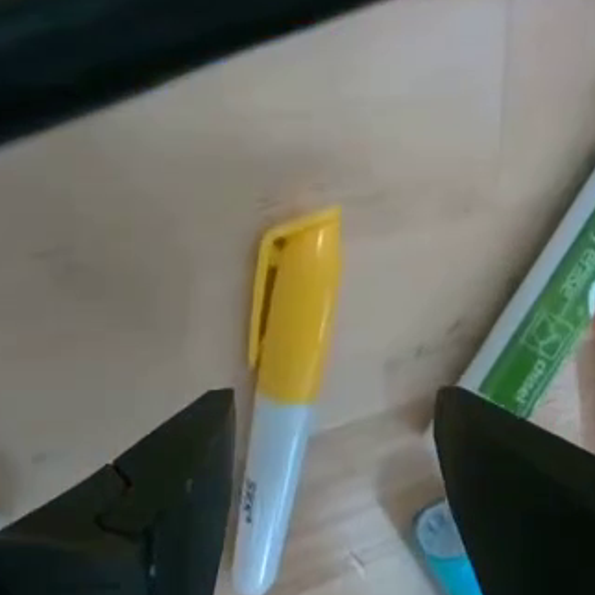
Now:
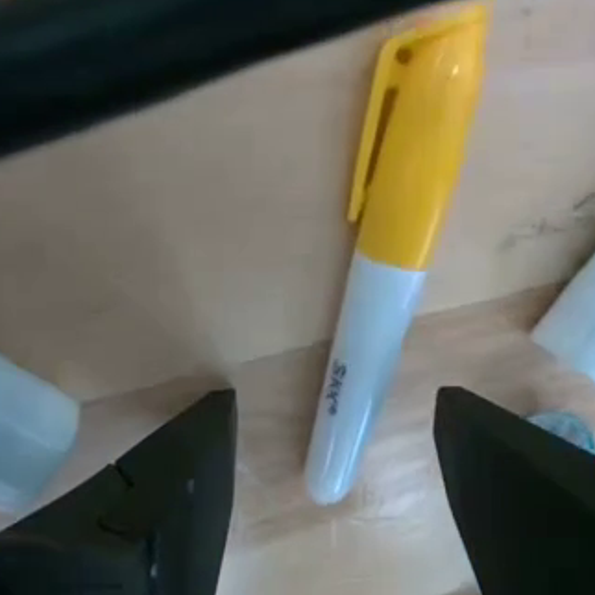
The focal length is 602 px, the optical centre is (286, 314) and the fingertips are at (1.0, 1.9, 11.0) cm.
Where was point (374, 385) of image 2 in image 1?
[282, 495]
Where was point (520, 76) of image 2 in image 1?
[382, 241]
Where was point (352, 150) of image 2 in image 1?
[245, 315]
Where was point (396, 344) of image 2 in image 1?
[301, 457]
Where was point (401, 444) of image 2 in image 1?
[317, 539]
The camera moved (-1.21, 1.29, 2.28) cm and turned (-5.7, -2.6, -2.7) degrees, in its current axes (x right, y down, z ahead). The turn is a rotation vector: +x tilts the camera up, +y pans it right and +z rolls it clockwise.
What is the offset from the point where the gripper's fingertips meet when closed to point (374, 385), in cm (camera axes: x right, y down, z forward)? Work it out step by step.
In image 1: (282, 495)
Lens distortion: small
Corrected for the turn = (282, 495) rotated by (5.7, 2.6, 2.7) degrees = (302, 432)
Parallax in x = 302 - 374 = -72 px
Pixels from centre = 302 - 286 = 16 px
Depth = (focal length * move right - pixels from centre * move ahead) / parallax = (602 * (-1.21) - 16 * 2.28) / (-72) = (-728.42 - 36.48) / (-72) = -764.9 / (-72) = 10.6 cm
Right of the camera = (x - centre x) * depth / focal length = (374 - 286) * 10.6 / 602 = 1.5 cm
Down from the camera = (y - centre y) * depth / focal length = (385 - 314) * 10.6 / 602 = 1.3 cm
From the fingertips = (right, down, depth) - fingertips = (1.5, 1.3, 10.6) - (1.0, 1.9, 11.0) = (0.5, -0.6, -0.4) cm
Between the fingers? yes
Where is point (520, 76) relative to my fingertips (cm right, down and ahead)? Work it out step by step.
In image 1: (382, 241)
Lens distortion: small
Corrected for the turn = (382, 241) rotated by (5.7, 2.6, 2.7) degrees = (417, 184)
Parallax in y = 184 - 76 = 108 px
Pixels from centre = 184 - 314 = -130 px
Depth = (focal length * move down - pixels from centre * move ahead) / parallax = (602 * 1.29 - (-130) * 2.28) / 108 = (776.58 - (-296.4)) / 108 = 1072.98 / 108 = 9.9 cm
Right of the camera = (x - centre x) * depth / focal length = (520 - 286) * 9.9 / 602 = 3.8 cm
Down from the camera = (y - centre y) * depth / focal length = (76 - 314) * 9.9 / 602 = -3.9 cm
From the fingertips = (right, down, depth) - fingertips = (3.8, -3.9, 9.9) - (1.0, 1.9, 11.0) = (2.8, -5.8, -1.1) cm
Between the fingers? no
